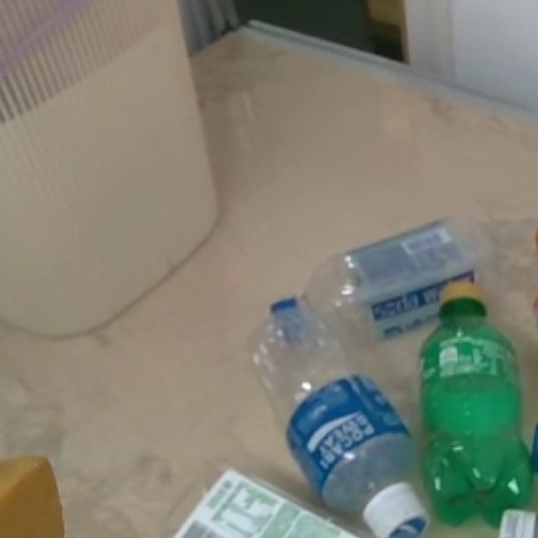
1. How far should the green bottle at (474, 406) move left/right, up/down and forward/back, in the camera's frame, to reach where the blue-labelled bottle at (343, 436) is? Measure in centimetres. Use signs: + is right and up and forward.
(-7.5, -1.3, -1.3)
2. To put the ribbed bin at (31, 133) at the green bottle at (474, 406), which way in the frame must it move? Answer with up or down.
down
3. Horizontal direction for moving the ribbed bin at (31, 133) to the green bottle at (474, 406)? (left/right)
right
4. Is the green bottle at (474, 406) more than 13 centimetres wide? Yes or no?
no
